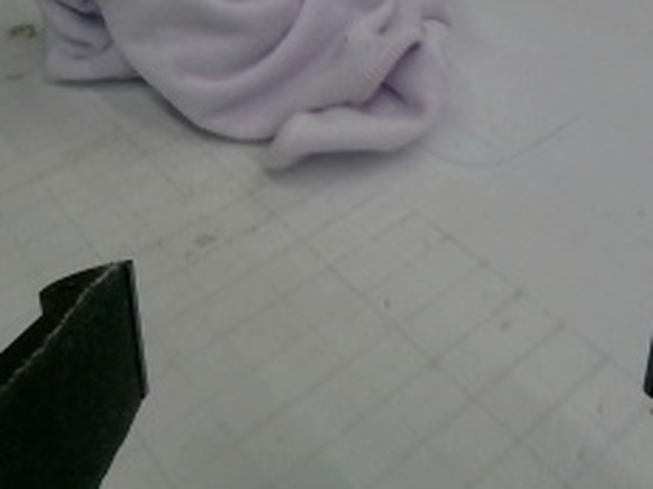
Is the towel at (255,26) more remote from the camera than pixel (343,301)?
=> Yes
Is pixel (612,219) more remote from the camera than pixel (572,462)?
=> Yes
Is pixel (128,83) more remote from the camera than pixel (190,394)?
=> Yes
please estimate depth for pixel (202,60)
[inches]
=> 11.6 in
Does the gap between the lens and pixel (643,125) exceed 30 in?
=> No
